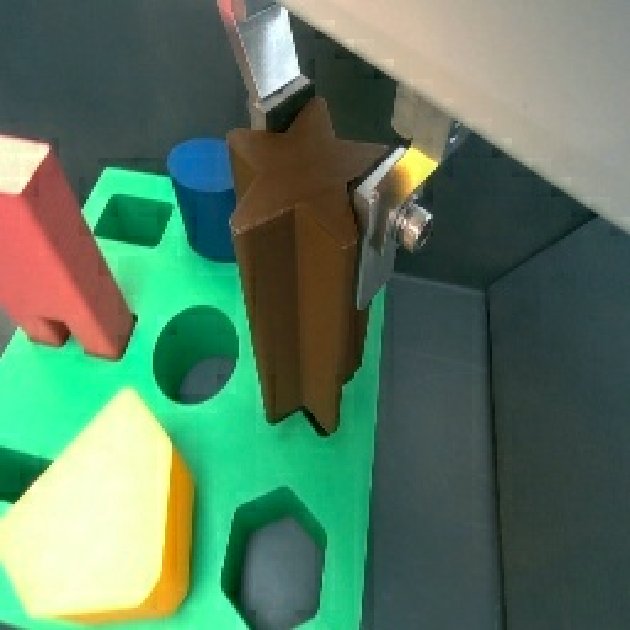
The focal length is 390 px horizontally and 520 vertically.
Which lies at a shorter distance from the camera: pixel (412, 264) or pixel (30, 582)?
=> Pixel (30, 582) is closest.
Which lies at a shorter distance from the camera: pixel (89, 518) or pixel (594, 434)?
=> Pixel (89, 518) is closest.
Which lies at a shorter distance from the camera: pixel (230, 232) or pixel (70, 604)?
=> Pixel (70, 604) is closest.
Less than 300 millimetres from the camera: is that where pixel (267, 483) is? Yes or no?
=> yes
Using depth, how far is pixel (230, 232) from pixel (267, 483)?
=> About 119 millimetres, straight-line.
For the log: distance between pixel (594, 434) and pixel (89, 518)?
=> Around 256 millimetres.
